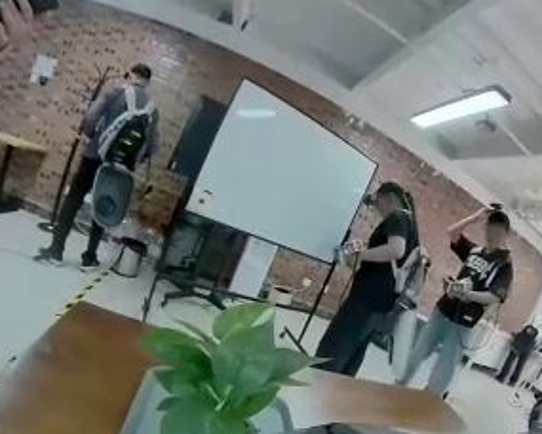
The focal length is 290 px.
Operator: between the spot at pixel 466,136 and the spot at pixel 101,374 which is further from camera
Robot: the spot at pixel 466,136
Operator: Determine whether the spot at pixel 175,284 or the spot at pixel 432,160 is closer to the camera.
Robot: the spot at pixel 175,284
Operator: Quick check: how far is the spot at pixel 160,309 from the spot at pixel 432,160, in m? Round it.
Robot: 3.9 m
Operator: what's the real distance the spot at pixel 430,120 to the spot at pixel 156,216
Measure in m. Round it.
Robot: 3.0 m
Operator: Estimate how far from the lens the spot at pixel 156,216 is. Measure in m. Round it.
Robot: 3.0 m
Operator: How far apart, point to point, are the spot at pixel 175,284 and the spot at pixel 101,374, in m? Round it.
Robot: 2.5 m
